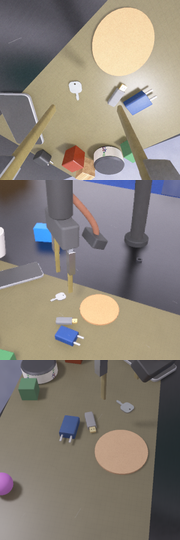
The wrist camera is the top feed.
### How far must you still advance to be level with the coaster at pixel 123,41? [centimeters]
around 7.4 cm

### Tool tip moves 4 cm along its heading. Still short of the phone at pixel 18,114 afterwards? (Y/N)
Y

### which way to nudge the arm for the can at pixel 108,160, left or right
right

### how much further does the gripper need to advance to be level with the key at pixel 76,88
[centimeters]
around 7.7 cm

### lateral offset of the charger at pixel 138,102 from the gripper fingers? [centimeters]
right: 10.0 cm

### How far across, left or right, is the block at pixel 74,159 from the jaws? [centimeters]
left: 3.9 cm

